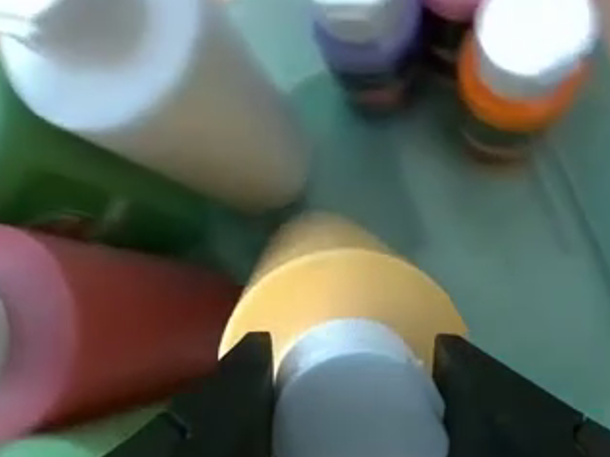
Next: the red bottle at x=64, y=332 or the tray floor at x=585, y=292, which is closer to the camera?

red bottle

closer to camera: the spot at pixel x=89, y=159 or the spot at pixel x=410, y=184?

spot at pixel x=89, y=159

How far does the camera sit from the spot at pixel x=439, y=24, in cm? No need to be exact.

20

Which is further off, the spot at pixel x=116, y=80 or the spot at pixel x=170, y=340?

spot at pixel x=170, y=340

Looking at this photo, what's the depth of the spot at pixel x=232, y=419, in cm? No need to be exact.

7

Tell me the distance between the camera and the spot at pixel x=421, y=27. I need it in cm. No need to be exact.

20

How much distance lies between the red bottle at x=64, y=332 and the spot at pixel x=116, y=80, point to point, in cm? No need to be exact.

6

